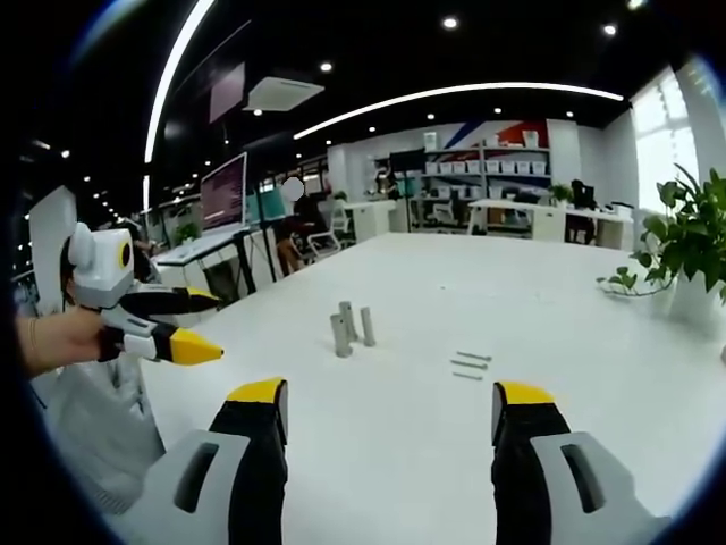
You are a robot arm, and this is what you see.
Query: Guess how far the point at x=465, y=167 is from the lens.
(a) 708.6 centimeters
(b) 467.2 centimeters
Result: (b) 467.2 centimeters
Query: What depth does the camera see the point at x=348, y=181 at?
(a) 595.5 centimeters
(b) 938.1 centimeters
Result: (a) 595.5 centimeters
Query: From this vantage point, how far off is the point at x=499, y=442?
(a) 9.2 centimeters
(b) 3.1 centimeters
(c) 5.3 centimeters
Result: (a) 9.2 centimeters
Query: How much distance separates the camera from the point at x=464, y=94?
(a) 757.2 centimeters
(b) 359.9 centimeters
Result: (b) 359.9 centimeters
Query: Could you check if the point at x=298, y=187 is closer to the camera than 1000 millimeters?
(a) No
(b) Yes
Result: (a) No
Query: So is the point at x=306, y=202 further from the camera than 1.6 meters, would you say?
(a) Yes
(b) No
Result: (a) Yes
